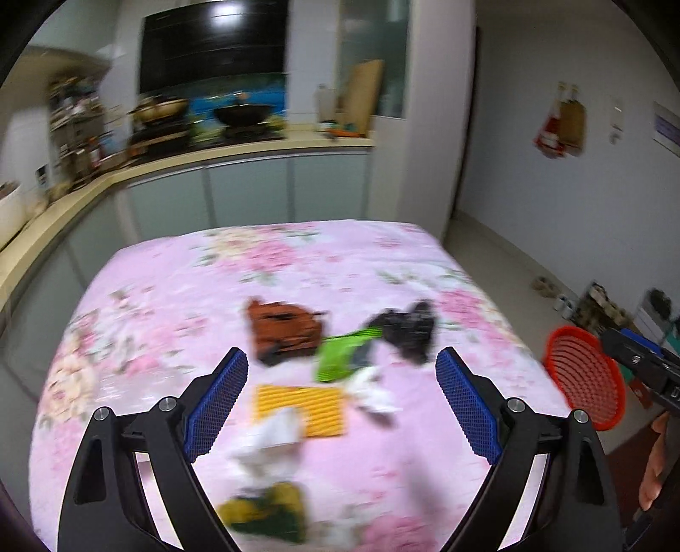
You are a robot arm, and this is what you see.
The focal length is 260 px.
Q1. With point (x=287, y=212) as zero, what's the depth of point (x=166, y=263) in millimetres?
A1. -798

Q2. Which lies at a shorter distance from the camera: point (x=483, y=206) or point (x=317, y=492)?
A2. point (x=317, y=492)

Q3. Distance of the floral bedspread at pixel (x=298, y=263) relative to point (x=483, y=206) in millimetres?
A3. 2291

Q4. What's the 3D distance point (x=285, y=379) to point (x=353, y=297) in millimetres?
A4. 147

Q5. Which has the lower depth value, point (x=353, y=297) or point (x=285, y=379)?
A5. point (x=285, y=379)

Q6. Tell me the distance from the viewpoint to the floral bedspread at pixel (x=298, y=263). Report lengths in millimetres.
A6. 393

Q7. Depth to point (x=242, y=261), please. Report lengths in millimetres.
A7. 386

